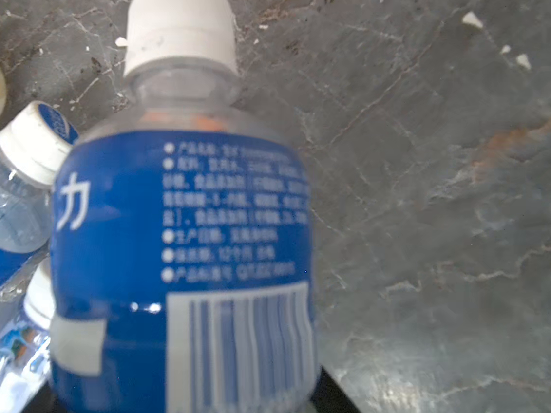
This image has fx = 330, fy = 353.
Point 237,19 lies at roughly 16 cm from the camera.
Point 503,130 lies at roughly 16 cm from the camera.
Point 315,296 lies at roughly 16 cm from the camera.
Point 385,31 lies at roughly 16 cm from the camera.
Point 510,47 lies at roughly 16 cm from the camera.
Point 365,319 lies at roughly 16 cm from the camera.
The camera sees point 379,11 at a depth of 16 cm.
